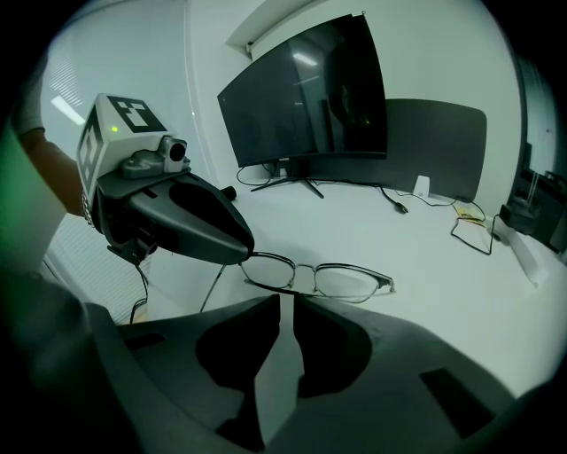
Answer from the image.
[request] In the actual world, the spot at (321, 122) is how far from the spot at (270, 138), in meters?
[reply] 0.202
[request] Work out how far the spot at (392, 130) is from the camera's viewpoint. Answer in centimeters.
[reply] 25.1
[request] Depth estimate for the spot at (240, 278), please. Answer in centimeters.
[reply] 18.2
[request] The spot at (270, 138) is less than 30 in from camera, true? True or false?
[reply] True
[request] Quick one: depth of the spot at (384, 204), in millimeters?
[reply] 278
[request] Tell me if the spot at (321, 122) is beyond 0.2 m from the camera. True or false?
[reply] True
